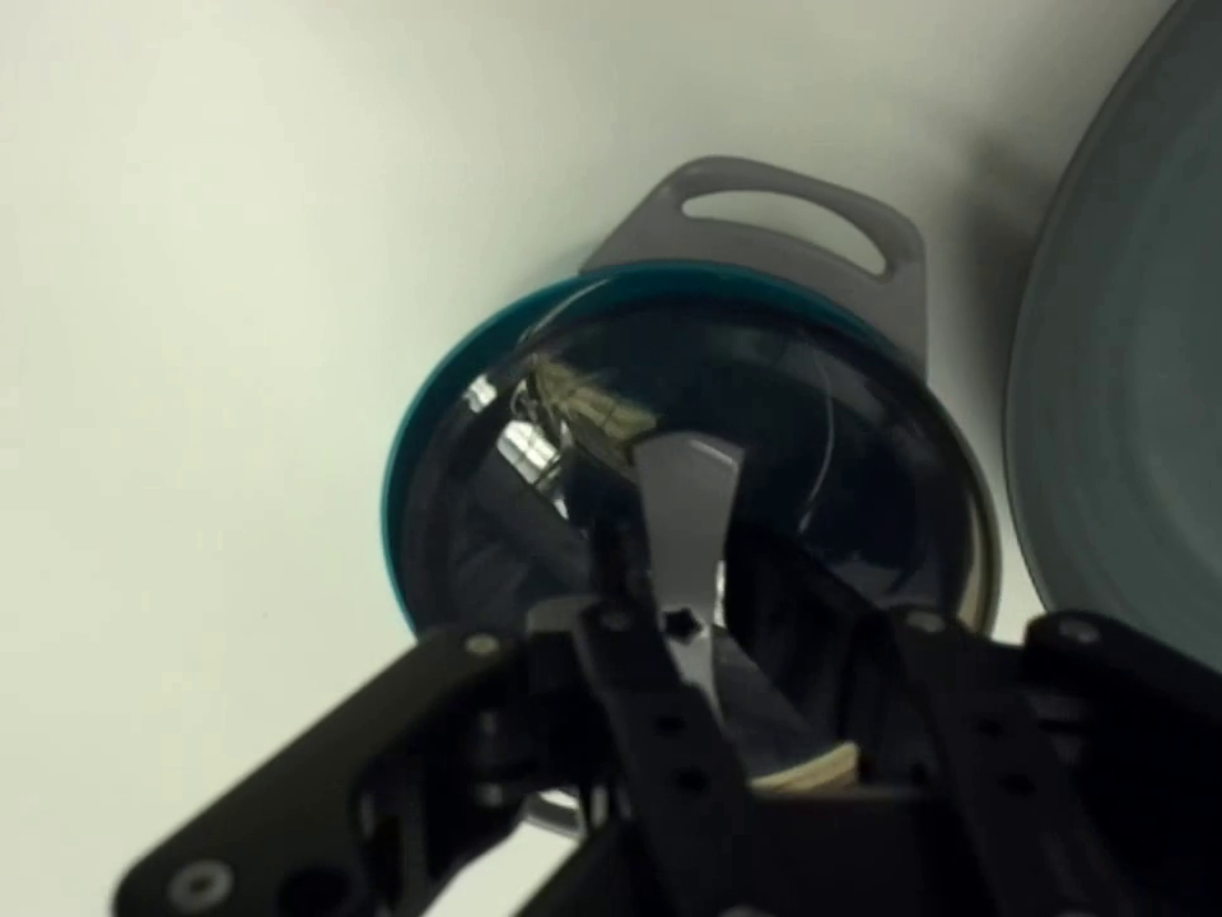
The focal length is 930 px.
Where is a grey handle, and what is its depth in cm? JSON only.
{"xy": [657, 233], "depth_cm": 16.2}
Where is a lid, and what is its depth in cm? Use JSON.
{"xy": [731, 371], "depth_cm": 16.6}
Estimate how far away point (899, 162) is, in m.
0.228
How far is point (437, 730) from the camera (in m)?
0.105
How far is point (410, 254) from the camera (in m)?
0.256
